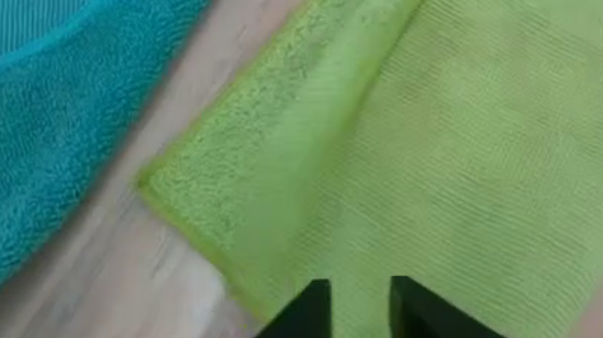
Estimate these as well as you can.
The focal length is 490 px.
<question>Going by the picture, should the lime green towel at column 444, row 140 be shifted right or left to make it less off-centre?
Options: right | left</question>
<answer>left</answer>
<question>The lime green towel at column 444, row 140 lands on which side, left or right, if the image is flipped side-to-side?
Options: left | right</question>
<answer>left</answer>
